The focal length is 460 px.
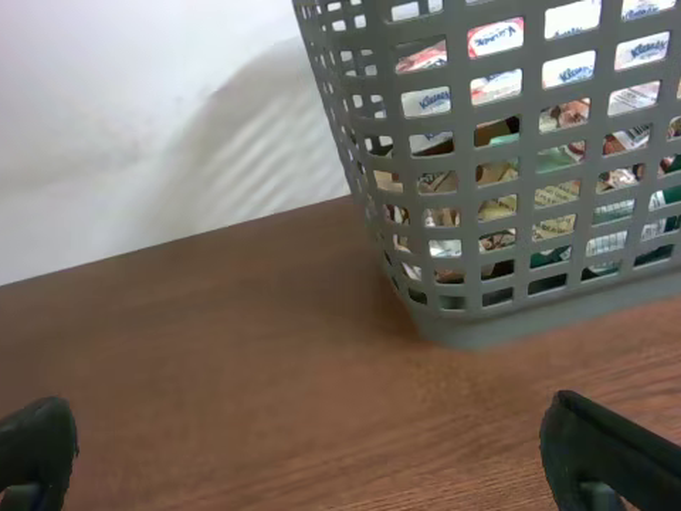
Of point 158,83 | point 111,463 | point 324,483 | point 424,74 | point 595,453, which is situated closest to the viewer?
point 595,453

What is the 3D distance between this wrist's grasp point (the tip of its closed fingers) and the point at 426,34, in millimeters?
181

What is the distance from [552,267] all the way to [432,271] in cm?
7.5

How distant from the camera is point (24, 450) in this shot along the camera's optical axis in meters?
0.073

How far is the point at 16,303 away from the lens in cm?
55.7

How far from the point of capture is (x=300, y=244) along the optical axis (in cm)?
53.2

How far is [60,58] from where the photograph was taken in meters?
0.496

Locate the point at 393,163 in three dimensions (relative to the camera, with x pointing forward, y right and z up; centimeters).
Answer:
(25.9, 2.9, 5.1)

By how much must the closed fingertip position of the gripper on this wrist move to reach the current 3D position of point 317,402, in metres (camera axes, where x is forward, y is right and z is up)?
(0.231, -0.012, -0.070)

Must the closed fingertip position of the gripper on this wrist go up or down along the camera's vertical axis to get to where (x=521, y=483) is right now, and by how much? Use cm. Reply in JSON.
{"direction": "down", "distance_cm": 8.9}

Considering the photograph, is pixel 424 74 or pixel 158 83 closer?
pixel 424 74

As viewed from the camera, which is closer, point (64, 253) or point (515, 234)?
point (515, 234)

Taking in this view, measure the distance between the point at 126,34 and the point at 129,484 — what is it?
0.454 meters

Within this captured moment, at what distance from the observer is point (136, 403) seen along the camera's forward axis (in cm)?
35.8

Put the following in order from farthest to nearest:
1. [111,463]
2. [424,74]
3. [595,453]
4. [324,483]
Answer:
[111,463]
[324,483]
[424,74]
[595,453]

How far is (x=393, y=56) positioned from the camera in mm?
217

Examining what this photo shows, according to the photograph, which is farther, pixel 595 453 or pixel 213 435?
pixel 213 435

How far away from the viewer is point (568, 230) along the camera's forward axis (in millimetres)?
285

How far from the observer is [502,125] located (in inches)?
9.89

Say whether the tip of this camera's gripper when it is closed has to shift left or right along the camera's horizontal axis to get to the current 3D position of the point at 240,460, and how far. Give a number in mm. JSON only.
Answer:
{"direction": "left", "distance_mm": 60}

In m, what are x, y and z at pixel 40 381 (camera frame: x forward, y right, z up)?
(0.409, -0.276, -0.116)

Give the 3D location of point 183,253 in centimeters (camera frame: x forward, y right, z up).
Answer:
(57.6, -19.9, 0.3)

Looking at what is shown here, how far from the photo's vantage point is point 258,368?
14.43 inches

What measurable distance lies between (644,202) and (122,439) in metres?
0.382

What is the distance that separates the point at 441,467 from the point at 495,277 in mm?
122

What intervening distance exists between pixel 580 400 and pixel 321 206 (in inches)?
21.25

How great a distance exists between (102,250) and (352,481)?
19.68 inches
